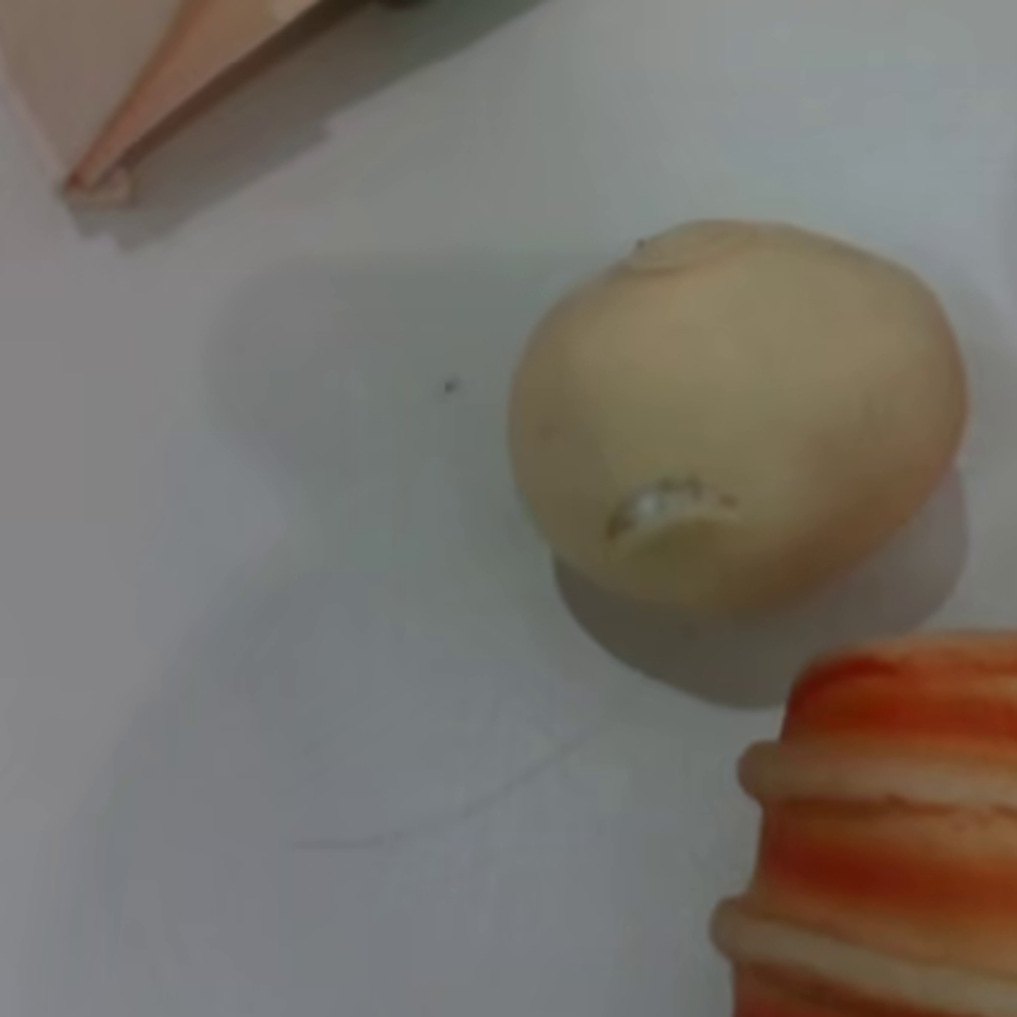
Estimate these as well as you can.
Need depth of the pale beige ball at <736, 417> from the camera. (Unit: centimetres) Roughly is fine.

It's 18 centimetres away.

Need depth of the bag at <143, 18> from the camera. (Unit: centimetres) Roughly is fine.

It's 25 centimetres away.

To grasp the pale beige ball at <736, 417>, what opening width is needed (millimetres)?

Around 60 millimetres across.

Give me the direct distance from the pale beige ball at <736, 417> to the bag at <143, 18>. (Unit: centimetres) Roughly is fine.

Approximately 14 centimetres.

